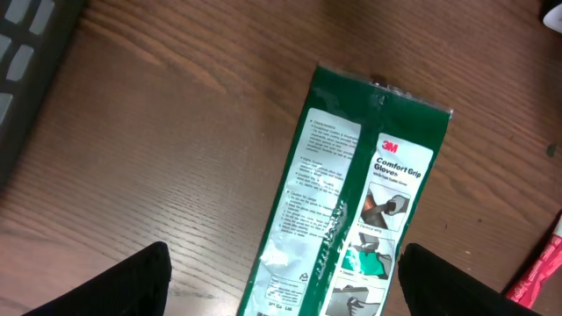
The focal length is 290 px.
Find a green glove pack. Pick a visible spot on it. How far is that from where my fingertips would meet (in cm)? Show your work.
Where the fingertips would meet: at (280, 259), depth: about 9.5 cm
Green glove pack: at (370, 134), depth: about 26.3 cm
Ahead = object depth - fingertip depth = 26.3 - 9.5 = 16.8 cm
Right of the fingertips: about 8.1 cm
Down from the fingertips: about -5.6 cm
Straight-line distance = sqrt(ahead^2 + right^2 + down^2) = sqrt(16.8^2 + 8.1^2 + (-5.6)^2) = 19.5 cm
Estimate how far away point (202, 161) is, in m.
0.263
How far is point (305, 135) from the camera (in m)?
0.263
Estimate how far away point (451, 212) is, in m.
0.291
